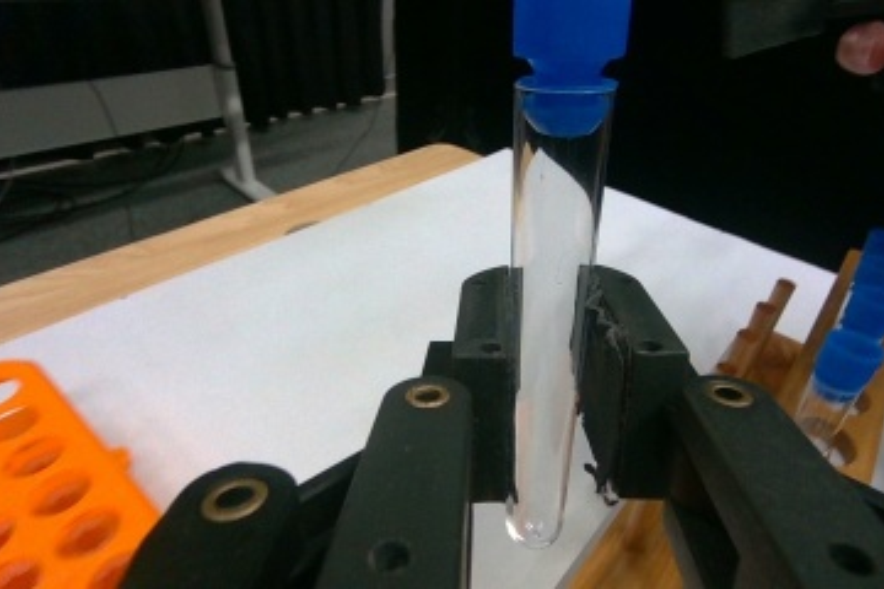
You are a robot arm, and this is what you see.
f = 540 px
On the horizontal interval spanning the centers of the test tube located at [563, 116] and the blue cap located at [853, 354], which end, left or right, is the test tube at?
Answer:
left
If you listed the objects in the order a Hebrew reader scans a line, which comes last, the test tube or the blue cap located at [853, 354]?
Answer:
the test tube
Would the test tube need a longer hook than the blue cap located at [853, 354] to pull it in to the camera?
Answer:
no
Would the blue cap located at [853, 354] need a longer hook than the test tube to pull it in to the camera?
Answer:
yes
